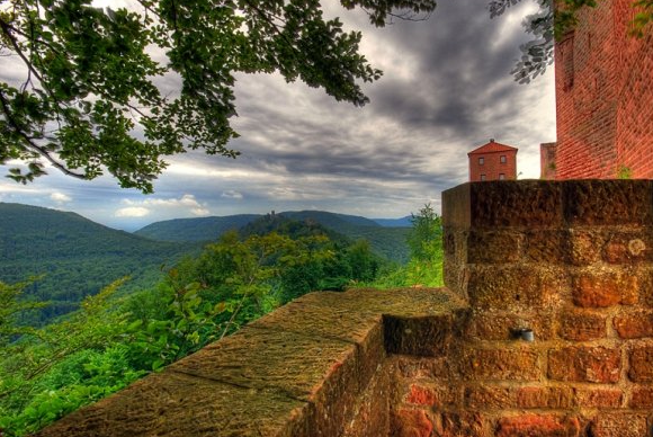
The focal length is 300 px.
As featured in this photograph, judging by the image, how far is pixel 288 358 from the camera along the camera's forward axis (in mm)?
1077

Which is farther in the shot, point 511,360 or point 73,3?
point 73,3

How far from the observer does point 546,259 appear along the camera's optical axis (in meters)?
1.40

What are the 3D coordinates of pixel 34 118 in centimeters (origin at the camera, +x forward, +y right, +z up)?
(266, -247, 85)

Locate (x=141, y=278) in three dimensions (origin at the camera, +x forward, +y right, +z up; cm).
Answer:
(5030, -2970, -964)

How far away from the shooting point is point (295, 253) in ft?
19.0

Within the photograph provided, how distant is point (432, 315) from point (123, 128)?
13.3 feet

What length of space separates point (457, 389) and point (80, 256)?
305 feet

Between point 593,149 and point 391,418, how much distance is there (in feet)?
27.1

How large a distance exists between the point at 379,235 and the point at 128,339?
65.7 m

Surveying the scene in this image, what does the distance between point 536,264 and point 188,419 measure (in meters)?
1.52

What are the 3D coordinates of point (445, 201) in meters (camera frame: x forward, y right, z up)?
(1.86, 0.75, 0.11)

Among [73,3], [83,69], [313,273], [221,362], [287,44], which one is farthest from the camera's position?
[313,273]

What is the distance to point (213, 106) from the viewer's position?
3017mm

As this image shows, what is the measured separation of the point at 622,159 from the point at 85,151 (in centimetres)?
836

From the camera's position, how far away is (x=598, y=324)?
139 centimetres

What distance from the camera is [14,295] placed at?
192 inches

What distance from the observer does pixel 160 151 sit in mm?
4118

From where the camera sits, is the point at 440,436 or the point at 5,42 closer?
the point at 440,436

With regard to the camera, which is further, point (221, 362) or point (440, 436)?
point (440, 436)

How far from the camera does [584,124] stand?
7.05 m

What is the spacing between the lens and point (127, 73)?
11.7ft

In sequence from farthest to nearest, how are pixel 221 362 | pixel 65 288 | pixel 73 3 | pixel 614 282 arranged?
1. pixel 65 288
2. pixel 73 3
3. pixel 614 282
4. pixel 221 362
